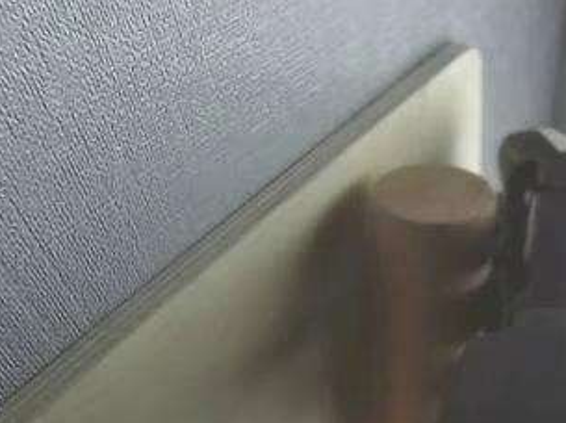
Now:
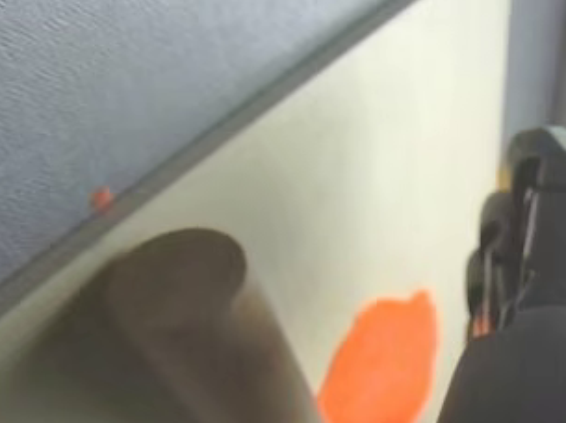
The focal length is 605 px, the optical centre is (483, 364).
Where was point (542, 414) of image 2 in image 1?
on the gripper
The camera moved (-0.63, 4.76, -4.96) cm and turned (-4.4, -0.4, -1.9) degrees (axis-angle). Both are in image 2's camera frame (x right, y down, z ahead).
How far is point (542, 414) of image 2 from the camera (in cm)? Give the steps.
Same point in image 1: it moves with the camera, so can't triangulate
Depth ≈ 6.8 cm
